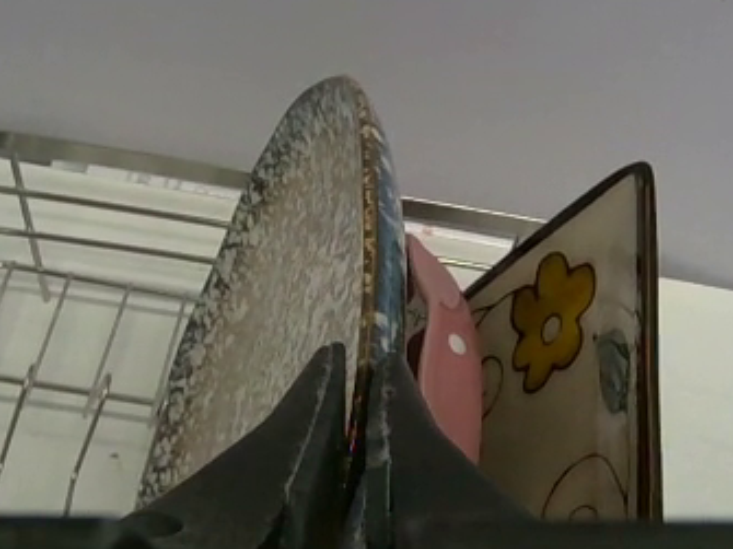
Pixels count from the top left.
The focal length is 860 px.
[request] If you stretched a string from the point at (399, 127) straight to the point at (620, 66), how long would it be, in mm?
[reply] 121 mm
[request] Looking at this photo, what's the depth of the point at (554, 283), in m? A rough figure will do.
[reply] 0.30 m
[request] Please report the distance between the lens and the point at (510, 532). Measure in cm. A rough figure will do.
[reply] 3 cm
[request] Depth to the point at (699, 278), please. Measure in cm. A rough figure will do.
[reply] 53 cm
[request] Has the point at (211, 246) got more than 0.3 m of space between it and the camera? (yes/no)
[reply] Yes
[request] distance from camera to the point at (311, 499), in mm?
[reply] 86 mm
